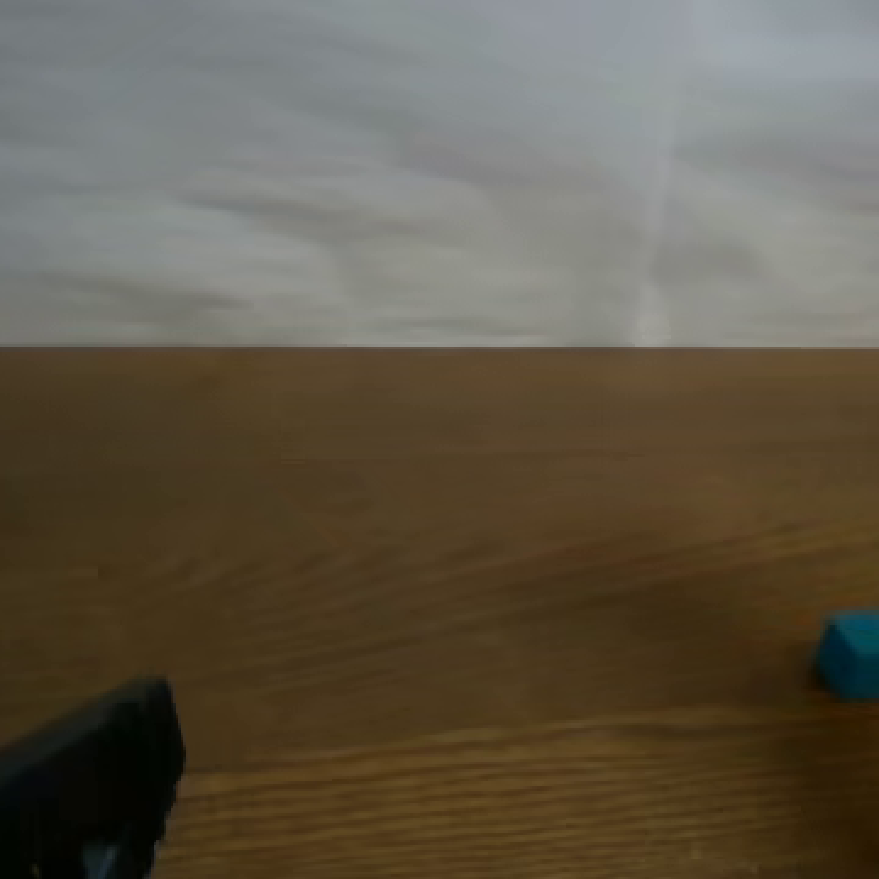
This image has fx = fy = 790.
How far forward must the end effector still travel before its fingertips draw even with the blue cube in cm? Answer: 20.1 cm ahead.
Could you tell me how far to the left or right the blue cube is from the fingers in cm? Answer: 12.3 cm to the right, more or less.
